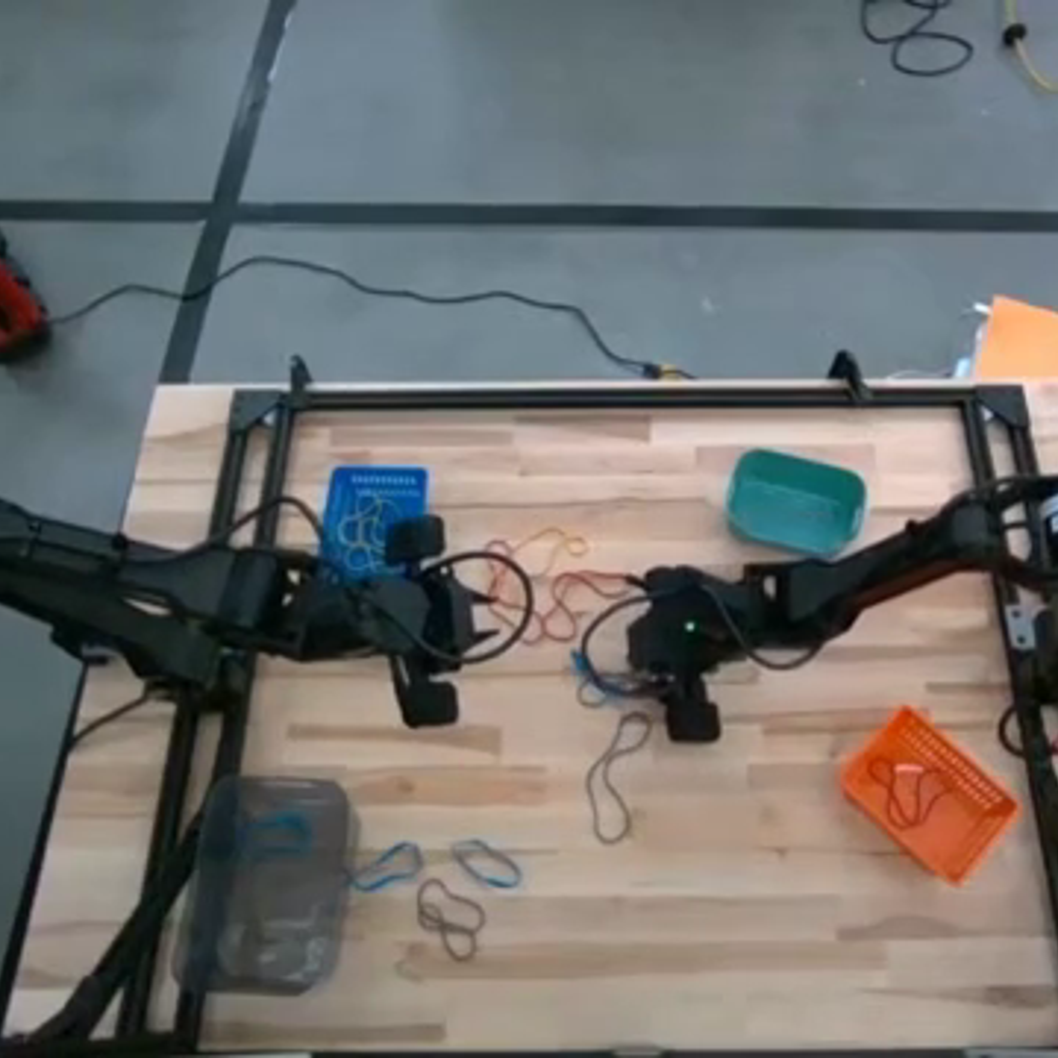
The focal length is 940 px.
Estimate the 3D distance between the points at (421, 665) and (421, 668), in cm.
0.3
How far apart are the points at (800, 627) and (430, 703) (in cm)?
33.9
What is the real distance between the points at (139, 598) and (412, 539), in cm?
22.4
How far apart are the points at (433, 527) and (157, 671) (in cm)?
30.6
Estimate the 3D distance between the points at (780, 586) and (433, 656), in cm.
32.6
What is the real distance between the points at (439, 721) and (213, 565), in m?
0.232
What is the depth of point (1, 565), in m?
0.682
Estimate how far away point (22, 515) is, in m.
0.689
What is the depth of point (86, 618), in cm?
82.5
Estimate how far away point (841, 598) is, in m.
0.816
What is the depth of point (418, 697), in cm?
82.6
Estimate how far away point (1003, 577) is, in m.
0.715
